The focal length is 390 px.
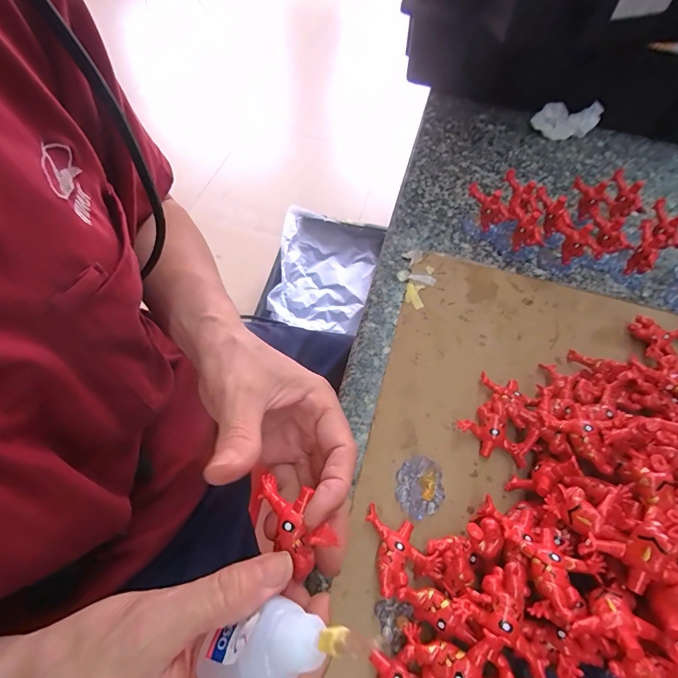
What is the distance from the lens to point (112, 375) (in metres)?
0.230

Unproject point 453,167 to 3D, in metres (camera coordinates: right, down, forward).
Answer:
(0.132, -0.198, 0.449)

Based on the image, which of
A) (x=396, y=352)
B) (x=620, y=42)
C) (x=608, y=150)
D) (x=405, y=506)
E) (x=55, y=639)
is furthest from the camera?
(x=608, y=150)

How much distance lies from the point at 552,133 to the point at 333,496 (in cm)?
52.9

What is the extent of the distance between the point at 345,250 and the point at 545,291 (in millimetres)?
856

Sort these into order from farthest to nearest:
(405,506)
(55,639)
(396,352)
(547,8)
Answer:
(547,8), (396,352), (405,506), (55,639)

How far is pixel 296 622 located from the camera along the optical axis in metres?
0.141

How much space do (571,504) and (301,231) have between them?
1056mm

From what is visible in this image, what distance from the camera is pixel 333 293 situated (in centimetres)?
107.2

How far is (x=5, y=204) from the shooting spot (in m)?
0.159

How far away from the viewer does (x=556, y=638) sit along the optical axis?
0.635 feet

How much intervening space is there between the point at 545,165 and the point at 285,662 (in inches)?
20.51

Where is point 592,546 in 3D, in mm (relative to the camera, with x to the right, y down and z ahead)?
(131, 107, 200)

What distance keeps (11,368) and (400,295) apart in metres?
0.272

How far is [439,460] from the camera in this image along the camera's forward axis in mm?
270

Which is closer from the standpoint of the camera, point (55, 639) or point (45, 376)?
point (55, 639)

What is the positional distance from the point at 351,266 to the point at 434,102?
63.2 cm

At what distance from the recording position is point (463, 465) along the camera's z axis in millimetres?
269

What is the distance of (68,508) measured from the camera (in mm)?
209

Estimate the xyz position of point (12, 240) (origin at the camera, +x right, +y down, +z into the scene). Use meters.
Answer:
(-0.137, -0.041, 0.163)

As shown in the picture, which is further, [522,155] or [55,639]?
[522,155]

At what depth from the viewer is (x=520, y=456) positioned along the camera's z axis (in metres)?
0.264
